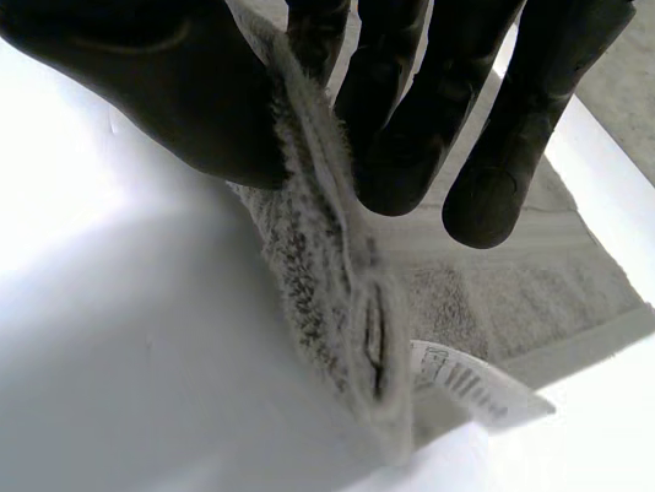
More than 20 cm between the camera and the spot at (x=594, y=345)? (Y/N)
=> Y.
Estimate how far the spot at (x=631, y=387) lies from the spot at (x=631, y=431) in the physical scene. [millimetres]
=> 33 mm.
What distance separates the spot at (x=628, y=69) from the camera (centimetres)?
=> 58.6 cm.
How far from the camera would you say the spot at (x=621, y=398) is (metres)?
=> 0.284 m.
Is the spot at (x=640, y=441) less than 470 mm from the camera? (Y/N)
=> Y.
